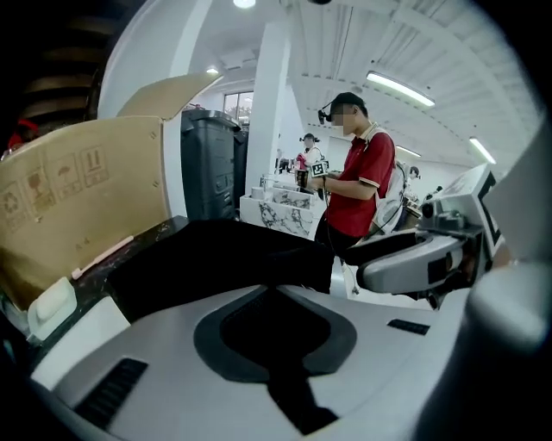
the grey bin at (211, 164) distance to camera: 778 millimeters
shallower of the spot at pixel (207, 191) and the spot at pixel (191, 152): the spot at pixel (191, 152)
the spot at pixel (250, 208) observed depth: 784 millimeters
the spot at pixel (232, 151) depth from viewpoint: 1009 millimeters
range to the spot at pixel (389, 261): 76 millimeters
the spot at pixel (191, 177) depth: 724 millimeters
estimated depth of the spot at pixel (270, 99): 900 millimeters
